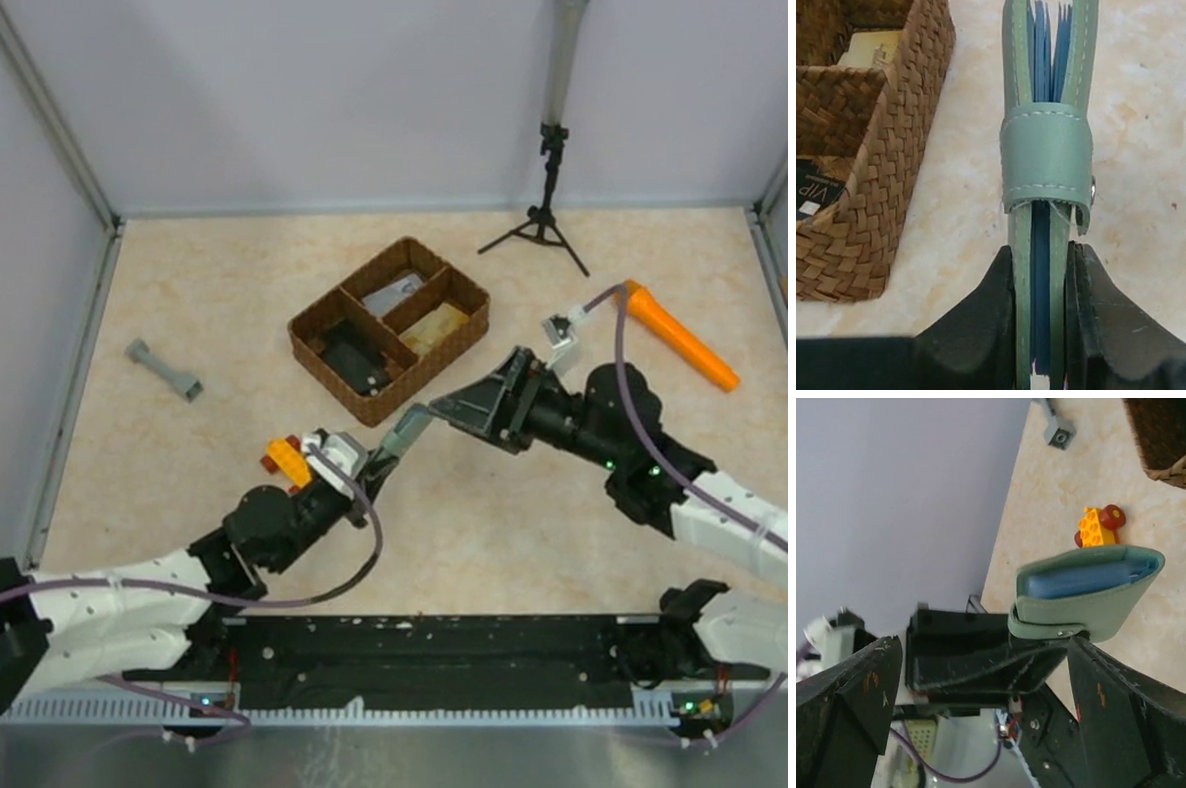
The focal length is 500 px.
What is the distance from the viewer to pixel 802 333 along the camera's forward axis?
0.949 feet

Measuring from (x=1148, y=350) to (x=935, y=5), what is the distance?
1.120 feet

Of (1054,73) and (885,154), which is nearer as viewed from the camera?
(1054,73)

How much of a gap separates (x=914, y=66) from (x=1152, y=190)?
0.176m

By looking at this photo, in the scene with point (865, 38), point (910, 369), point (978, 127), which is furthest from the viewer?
point (865, 38)

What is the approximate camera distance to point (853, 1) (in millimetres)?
435

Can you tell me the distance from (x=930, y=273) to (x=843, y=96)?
12.0 cm

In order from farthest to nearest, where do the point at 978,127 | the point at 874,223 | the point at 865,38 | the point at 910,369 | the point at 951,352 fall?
the point at 865,38, the point at 978,127, the point at 874,223, the point at 951,352, the point at 910,369

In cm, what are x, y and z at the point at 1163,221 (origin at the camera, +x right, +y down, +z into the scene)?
(11.0, 1.7, 30.4)

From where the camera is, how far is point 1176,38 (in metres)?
0.414

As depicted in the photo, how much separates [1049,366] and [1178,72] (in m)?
0.341

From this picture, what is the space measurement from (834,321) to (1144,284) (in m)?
0.178

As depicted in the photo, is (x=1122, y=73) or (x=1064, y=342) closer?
(x=1064, y=342)

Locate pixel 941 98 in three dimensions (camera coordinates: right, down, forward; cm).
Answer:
(-3.7, -7.5, 39.3)

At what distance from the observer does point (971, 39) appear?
437 millimetres

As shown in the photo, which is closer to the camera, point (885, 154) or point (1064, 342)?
point (1064, 342)

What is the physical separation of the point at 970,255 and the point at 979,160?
0.076 m

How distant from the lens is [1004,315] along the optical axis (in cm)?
9.9

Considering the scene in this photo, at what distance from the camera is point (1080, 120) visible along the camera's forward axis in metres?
0.109

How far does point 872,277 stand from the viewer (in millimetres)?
283

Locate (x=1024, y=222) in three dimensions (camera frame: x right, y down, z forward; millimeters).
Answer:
(8, 6, 109)

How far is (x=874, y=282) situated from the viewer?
11.29 inches

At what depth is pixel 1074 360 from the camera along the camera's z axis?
0.336ft
